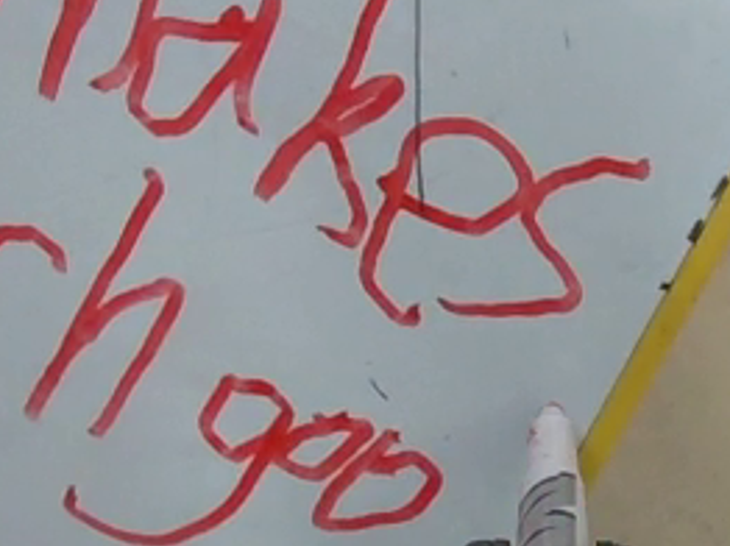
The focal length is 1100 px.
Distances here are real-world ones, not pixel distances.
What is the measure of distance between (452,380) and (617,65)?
2.44 inches

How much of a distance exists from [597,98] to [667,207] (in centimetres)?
2.2

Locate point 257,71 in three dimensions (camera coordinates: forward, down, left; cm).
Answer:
(19.5, -3.3, 1.7)

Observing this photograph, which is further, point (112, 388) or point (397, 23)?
point (112, 388)

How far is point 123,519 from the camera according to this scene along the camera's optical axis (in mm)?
222

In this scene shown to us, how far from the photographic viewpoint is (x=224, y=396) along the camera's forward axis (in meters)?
0.211

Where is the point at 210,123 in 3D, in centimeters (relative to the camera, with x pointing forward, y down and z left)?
(19.8, -2.4, 2.5)

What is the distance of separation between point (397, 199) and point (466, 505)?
0.059 meters

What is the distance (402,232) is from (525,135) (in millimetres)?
27

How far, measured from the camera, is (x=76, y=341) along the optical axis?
0.214 meters

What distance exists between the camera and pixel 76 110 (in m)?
0.202

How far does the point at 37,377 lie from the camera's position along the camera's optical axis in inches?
8.54

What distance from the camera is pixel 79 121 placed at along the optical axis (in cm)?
20.2

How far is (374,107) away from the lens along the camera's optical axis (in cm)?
19.2

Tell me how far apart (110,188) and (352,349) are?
0.163 ft

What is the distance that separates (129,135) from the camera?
0.201 metres

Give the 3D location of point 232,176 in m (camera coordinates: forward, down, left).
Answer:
(0.200, -0.016, 0.022)

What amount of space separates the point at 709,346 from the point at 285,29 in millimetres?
248

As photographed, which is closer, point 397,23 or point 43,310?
point 397,23

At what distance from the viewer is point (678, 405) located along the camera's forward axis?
0.380 metres
